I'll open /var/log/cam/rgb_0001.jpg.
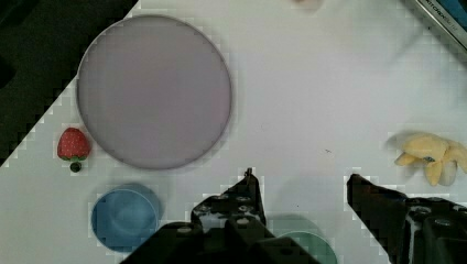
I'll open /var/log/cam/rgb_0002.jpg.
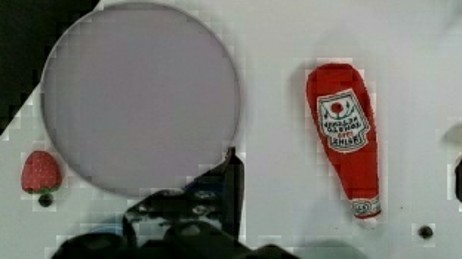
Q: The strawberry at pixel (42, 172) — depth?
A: about 20.4 inches
